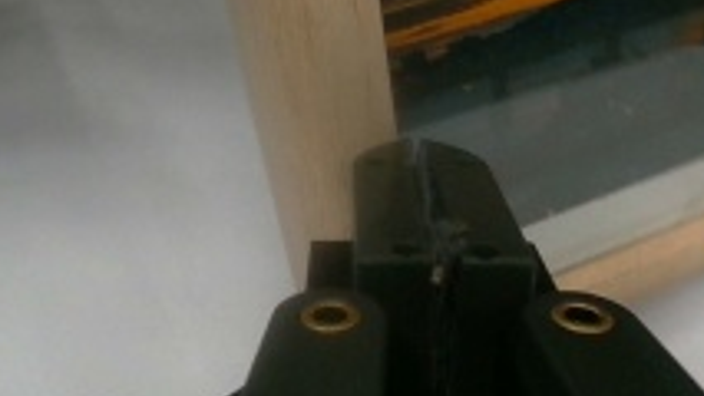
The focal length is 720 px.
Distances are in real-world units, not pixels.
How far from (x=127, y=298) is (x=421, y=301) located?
9.9cm

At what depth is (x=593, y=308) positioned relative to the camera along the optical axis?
0.241 feet

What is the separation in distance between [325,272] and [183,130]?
0.11 meters

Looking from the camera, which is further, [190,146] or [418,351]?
[190,146]

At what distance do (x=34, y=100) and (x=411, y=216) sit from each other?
0.463 ft

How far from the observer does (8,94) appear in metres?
0.19

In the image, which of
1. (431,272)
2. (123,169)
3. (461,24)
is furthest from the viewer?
(123,169)

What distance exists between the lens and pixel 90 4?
211 millimetres

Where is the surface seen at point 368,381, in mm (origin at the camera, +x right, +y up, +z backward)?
(1, -16, -63)

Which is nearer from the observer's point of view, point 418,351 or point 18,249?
point 418,351

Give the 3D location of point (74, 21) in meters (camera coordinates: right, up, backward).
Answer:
(-0.081, 0.052, -0.207)

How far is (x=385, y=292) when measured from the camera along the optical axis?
0.256ft

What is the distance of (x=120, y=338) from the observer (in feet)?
0.51

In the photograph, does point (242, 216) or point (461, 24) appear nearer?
point (461, 24)

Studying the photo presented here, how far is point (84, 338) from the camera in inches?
6.05

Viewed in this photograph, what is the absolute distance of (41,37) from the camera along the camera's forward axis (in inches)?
7.99

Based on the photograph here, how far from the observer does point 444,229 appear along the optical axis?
3.27 inches

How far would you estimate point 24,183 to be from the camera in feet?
0.57

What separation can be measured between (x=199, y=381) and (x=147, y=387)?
1.1cm

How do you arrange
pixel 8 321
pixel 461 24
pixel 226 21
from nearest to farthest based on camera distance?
pixel 461 24 < pixel 8 321 < pixel 226 21

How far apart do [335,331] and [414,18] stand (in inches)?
2.51

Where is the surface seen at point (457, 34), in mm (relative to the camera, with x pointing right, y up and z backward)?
(18, 28, -121)
